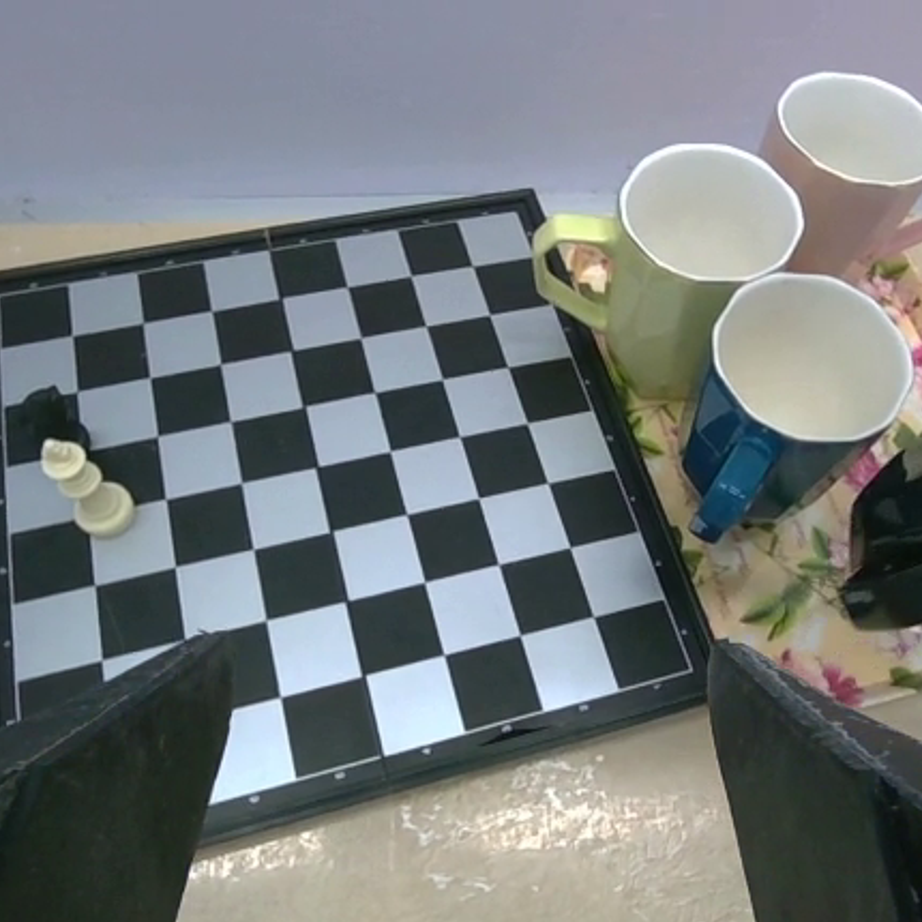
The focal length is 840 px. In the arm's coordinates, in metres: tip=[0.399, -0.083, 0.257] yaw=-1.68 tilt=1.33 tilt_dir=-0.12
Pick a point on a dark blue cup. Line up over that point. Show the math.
Dark blue cup: pixel (805, 387)
Spot straight below the gripper: (460, 838)
Error right in the picture ≈ 0.146 m
Error up in the picture ≈ 0.178 m
Picture right, in the arm's axes = (cos(yaw), sin(yaw)) = (cos(-1.68), sin(-1.68)) = (-0.109, -0.994)
Picture up, in the arm's axes = (-sin(yaw), cos(yaw)) = (0.994, -0.109)
Move = error right × picture right + error up × picture up = 0.146 × (-0.109, -0.994) + 0.178 × (0.994, -0.109) = (0.161, -0.165) m
Target = tip + move = (0.399, -0.083) + (0.161, -0.165) = (0.560, -0.248) m
Length of the move = √(0.161² + (-0.165)²) = 0.231 m
Lined up before the move (within 0.02 m)? 0.231 ≥ 0.02, so no
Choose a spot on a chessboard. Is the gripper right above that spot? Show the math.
Chessboard: pixel (376, 455)
Spot straight below the gripper: (460, 838)
Error right in the picture ≈ -0.047 m
Error up in the picture ≈ 0.174 m
Picture right, in the arm's axes = (cos(yaw), sin(yaw)) = (cos(-1.68), sin(-1.68)) = (-0.109, -0.994)
Picture up, in the arm's axes = (-sin(yaw), cos(yaw)) = (0.994, -0.109)
Move = error right × picture right + error up × picture up = -0.047 × (-0.109, -0.994) + 0.174 × (0.994, -0.109) = (0.178, 0.028) m
Target = tip + move = (0.399, -0.083) + (0.178, 0.028) = (0.577, -0.055) m
Length of the move = √(0.178² + 0.028²) = 0.180 m
Lined up (within 0.02 m)? 0.180 ≥ 0.02, so no
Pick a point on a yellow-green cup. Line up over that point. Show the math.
Yellow-green cup: pixel (708, 219)
Spot straight below the gripper: (460, 838)
Error right in the picture ≈ 0.109 m
Error up in the picture ≈ 0.265 m
Picture right, in the arm's axes = (cos(yaw), sin(yaw)) = (cos(-1.68), sin(-1.68)) = (-0.109, -0.994)
Picture up, in the arm's axes = (-sin(yaw), cos(yaw)) = (0.994, -0.109)
Move = error right × picture right + error up × picture up = 0.109 × (-0.109, -0.994) + 0.265 × (0.994, -0.109) = (0.252, -0.137) m
Target = tip + move = (0.399, -0.083) + (0.252, -0.137) = (0.651, -0.220) m
Length of the move = √(0.252² + (-0.137)²) = 0.287 m
Lined up before the move (within 0.02 m)? 0.287 ≥ 0.02, so no
